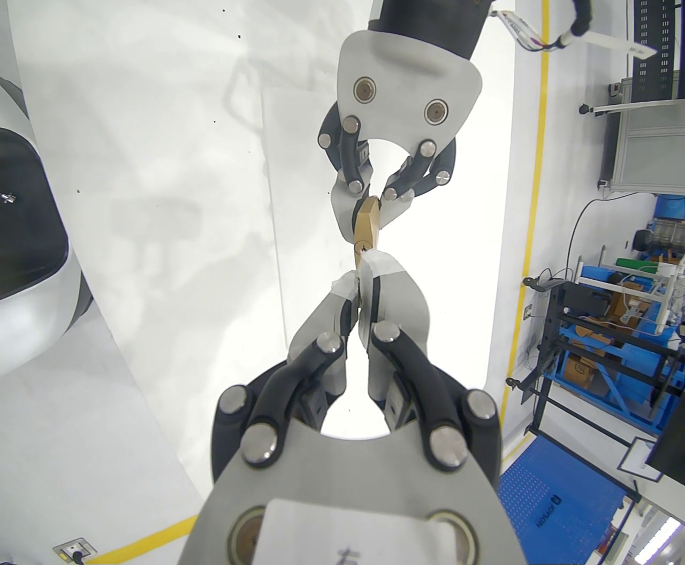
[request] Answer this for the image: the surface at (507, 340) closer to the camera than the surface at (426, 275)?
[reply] no
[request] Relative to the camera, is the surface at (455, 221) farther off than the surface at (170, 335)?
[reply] yes
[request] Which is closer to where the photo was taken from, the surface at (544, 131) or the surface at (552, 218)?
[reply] the surface at (544, 131)
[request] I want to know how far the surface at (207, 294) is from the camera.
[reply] 25.3 centimetres
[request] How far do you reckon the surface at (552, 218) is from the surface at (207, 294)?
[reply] 256.4 centimetres
